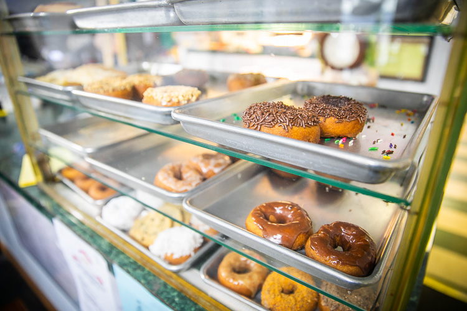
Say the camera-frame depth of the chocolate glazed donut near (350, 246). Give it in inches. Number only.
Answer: 16.5
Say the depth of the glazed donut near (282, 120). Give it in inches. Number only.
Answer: 16.8
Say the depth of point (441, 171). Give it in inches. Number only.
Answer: 12.3
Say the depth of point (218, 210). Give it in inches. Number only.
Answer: 20.3
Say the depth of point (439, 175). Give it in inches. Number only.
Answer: 12.3
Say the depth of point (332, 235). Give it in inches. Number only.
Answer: 17.0
